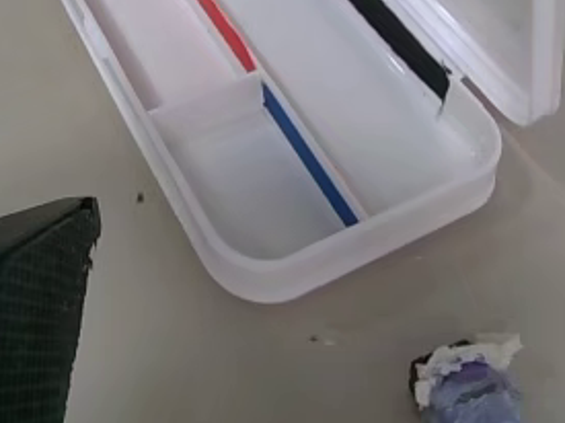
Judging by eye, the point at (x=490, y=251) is two hundred eighteen millimetres from the camera.
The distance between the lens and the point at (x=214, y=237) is two hundred five millimetres.
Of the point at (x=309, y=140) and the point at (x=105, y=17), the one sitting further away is the point at (x=105, y=17).
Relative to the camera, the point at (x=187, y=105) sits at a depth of two hundred thirty-nine millimetres.
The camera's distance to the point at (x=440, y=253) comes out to two hundred eighteen millimetres.
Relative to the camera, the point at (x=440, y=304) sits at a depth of two hundred nine millimetres.
